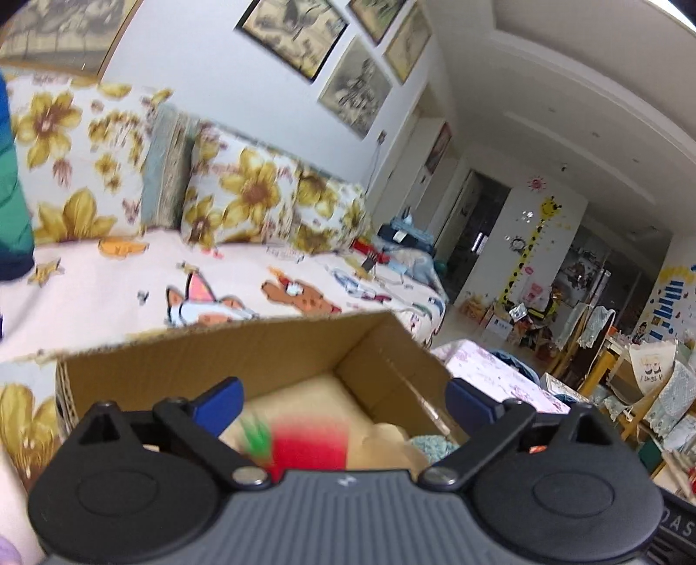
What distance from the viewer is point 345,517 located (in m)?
0.049

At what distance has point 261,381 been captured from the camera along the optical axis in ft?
0.735

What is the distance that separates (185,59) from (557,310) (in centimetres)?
378.8

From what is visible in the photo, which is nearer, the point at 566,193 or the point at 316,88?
the point at 316,88

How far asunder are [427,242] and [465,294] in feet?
6.335

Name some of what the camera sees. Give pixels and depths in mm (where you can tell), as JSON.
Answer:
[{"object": "open cardboard box", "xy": [183, 370]}, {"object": "beige plush", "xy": [392, 443]}, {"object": "sofa", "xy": [196, 278], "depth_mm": 632}]

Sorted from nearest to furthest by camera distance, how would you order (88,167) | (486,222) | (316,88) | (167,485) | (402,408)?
(167,485) → (402,408) → (88,167) → (316,88) → (486,222)

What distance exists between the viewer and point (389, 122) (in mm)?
1793

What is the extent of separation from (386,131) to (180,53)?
1.437 m

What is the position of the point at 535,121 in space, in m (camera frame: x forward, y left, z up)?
(2.066, -1.602, 1.553)

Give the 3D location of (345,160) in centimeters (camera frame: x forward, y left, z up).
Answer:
(165.3, 0.0, 78.9)

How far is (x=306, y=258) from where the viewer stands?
113.8 centimetres

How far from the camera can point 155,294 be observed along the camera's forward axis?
50.3 cm

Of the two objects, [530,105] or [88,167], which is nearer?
[88,167]

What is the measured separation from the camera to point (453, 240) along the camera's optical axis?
12.648 ft

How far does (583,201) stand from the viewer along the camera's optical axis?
9.202 ft

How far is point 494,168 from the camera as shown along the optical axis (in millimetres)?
3203

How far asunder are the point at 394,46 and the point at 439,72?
0.775m
